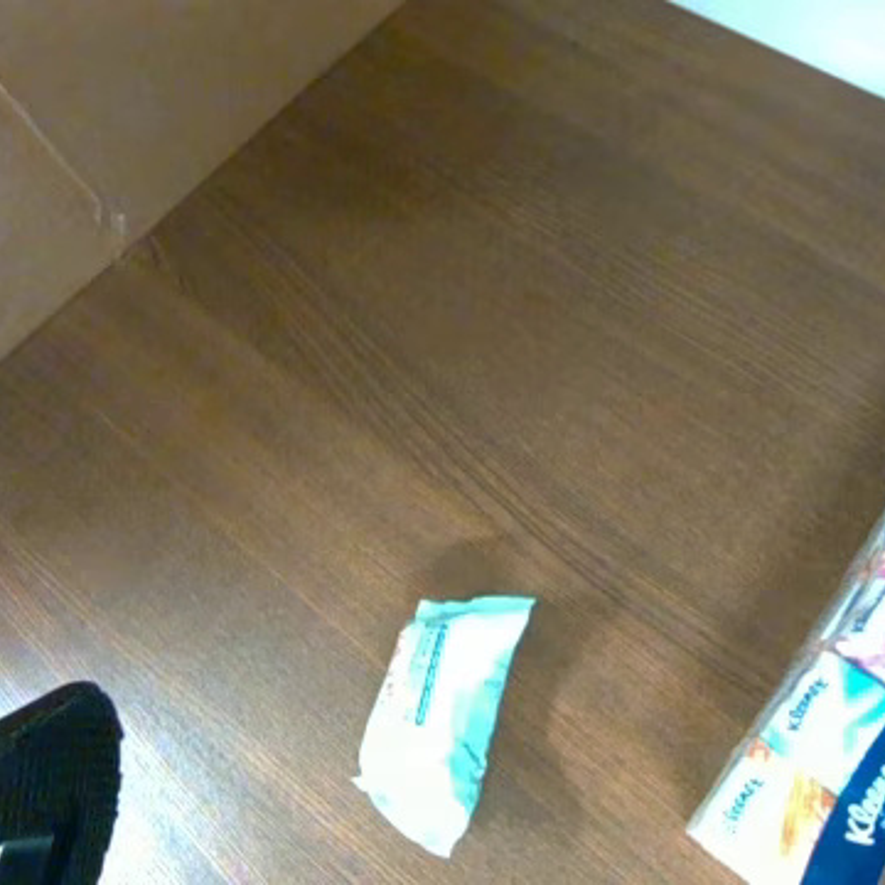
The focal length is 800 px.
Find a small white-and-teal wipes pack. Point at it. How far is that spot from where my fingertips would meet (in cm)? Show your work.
Where the fingertips would meet: pixel (556, 727), depth ≈ 9.5 cm
Small white-and-teal wipes pack: pixel (433, 714), depth ≈ 38.8 cm
Forward = object depth - fingertip depth = 38.8 - 9.5 = 29.3 cm
Right of the fingertips ≈ -6.3 cm
Down from the fingertips ≈ 9.7 cm
Distance = sqrt(forward^2 + right^2 + down^2) = sqrt(29.3^2 + (-6.3)^2 + 9.7^2) = 31.5 cm
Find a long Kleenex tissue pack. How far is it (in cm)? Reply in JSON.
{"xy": [800, 819], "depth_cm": 34.6}
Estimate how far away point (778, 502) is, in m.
0.464
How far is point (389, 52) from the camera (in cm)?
64.1
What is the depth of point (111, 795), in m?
0.079
